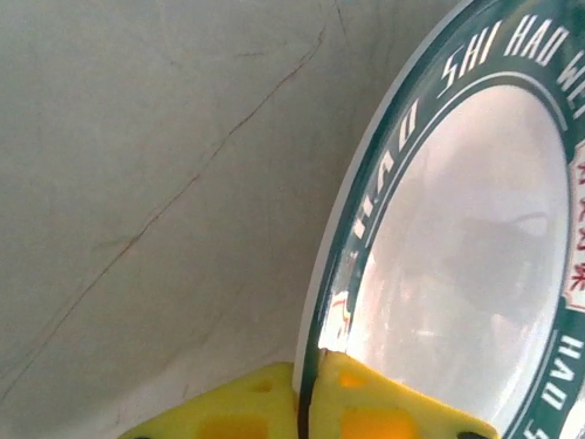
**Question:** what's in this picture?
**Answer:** A white plate with a green lettered rim at the yellow gripper fingers, over a grey surface with reddish-brown vein lines.

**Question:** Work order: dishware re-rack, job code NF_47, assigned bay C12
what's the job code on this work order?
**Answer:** NF_47

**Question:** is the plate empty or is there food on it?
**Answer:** The part of the plate in view is empty.

**Question:** Which one's further back, the lettered plate at pixel x=468, y=234 or the spot at x=400, y=412?
**Answer:** the lettered plate at pixel x=468, y=234

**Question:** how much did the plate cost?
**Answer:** can't tell from the photo

